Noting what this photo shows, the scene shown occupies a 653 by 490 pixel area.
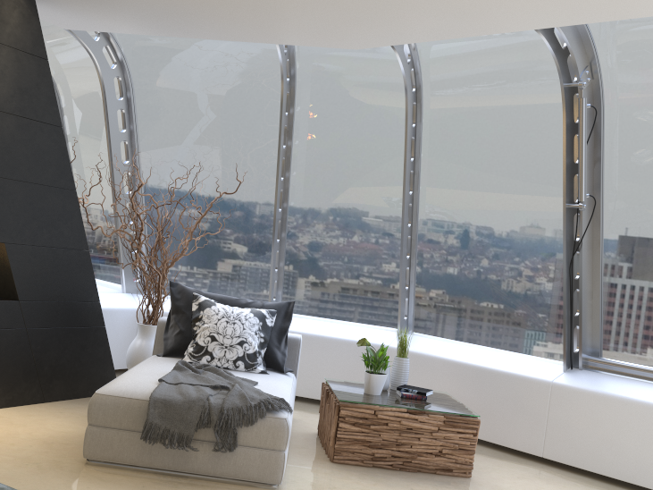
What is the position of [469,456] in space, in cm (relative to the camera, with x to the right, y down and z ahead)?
(95, 141, 532)

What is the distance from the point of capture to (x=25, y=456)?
4.43 meters

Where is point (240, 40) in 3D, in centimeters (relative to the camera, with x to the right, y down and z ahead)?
(-66, -156, 606)

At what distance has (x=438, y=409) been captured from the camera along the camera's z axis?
5.37 metres

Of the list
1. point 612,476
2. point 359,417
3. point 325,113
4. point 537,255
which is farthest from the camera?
point 325,113

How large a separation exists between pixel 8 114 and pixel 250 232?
2845mm

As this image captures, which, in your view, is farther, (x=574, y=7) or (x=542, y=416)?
(x=542, y=416)

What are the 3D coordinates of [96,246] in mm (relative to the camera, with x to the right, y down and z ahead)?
(-2164, 13, 7352)

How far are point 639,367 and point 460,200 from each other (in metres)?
1.97

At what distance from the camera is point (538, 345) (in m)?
6.66

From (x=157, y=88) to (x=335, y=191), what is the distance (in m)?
1.94

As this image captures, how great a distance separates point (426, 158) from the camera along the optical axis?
7.05 metres

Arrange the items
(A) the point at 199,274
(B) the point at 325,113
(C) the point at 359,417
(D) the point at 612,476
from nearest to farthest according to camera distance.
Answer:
1. (C) the point at 359,417
2. (D) the point at 612,476
3. (B) the point at 325,113
4. (A) the point at 199,274

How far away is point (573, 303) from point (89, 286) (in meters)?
3.73

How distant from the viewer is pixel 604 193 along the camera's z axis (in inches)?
238

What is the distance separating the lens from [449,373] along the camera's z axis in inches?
260

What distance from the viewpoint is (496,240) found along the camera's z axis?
674 cm

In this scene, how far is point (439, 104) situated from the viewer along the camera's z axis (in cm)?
684

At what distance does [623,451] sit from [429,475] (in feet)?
4.78

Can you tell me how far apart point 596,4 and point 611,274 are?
2.39 meters

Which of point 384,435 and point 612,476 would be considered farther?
point 612,476

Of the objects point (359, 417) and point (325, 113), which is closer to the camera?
point (359, 417)

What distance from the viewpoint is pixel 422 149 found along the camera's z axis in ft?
23.2
